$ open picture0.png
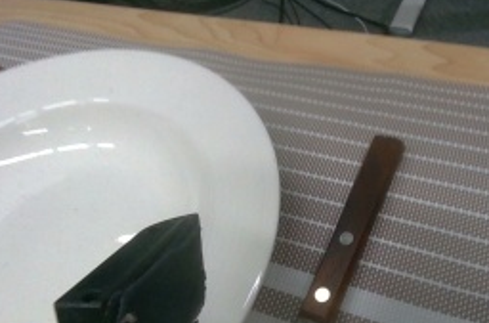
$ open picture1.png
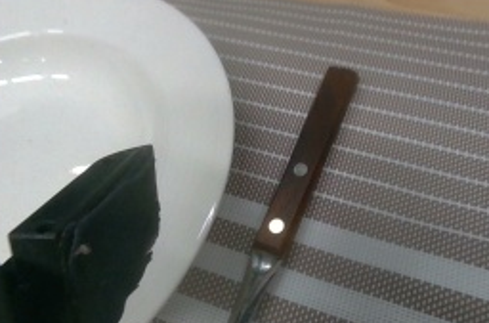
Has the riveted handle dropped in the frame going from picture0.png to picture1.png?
No

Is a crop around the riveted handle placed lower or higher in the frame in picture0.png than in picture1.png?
Lower

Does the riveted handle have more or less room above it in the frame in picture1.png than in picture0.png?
Less

